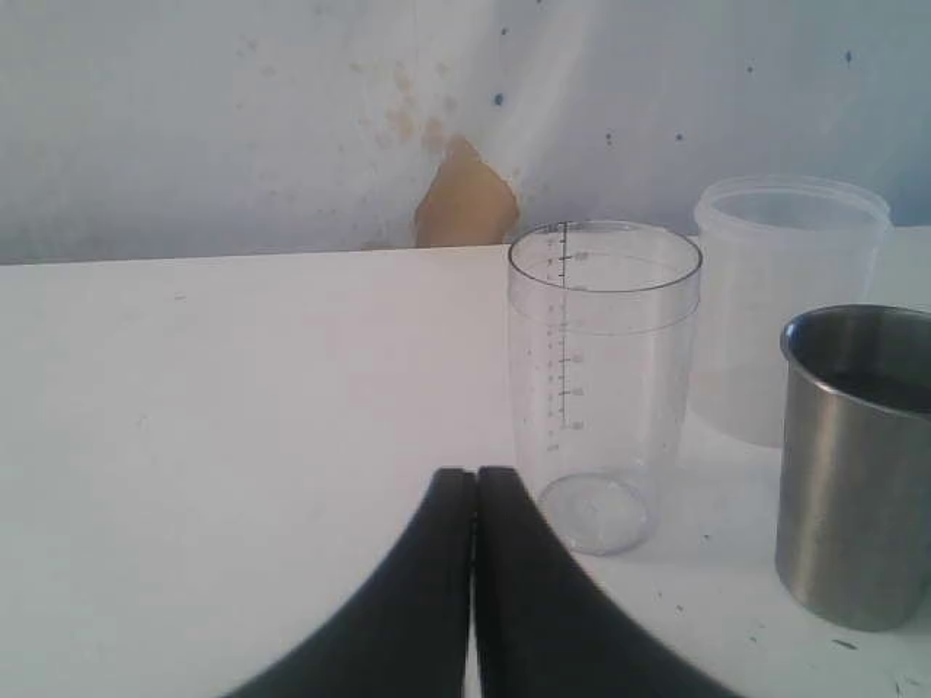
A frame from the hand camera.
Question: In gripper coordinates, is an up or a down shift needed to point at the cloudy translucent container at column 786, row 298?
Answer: down

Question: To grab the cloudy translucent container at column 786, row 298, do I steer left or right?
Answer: right

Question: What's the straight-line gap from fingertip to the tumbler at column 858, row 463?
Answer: 8.3 inches

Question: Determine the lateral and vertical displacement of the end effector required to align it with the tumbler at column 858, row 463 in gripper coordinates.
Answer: 5.7 inches right, 2.9 inches down

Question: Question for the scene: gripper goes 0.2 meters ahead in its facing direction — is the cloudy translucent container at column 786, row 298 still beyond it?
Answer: yes

